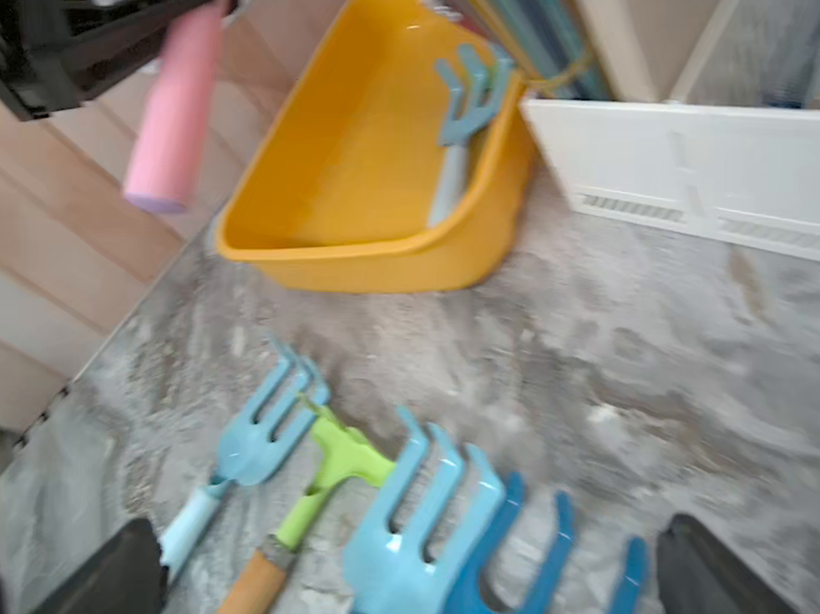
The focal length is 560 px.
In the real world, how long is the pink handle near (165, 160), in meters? That's around 0.083 meters.
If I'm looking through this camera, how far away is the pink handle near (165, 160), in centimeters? I'd estimate 22.2 centimeters.
